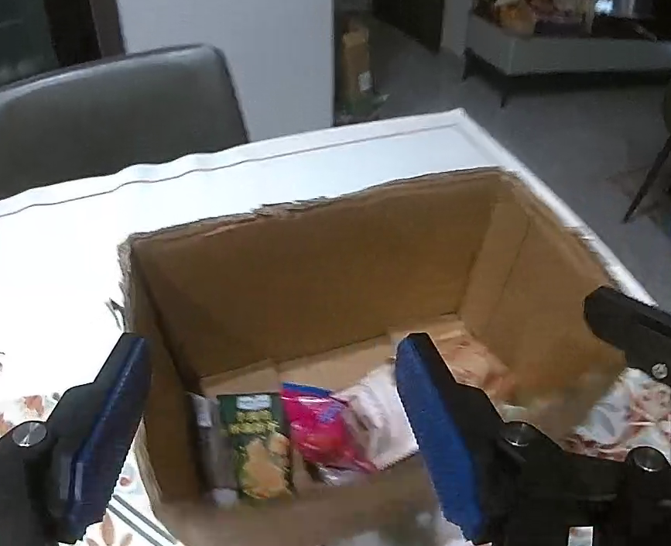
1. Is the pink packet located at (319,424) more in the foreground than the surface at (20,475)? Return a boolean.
false
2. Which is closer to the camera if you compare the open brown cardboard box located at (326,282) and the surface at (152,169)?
Closer: the open brown cardboard box located at (326,282)
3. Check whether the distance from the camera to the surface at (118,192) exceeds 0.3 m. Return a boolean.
true
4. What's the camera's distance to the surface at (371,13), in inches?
125.0 in, roughly.
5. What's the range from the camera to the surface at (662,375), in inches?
Depth: 4.3 in.
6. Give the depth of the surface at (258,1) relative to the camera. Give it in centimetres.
Approximately 111.4 cm.
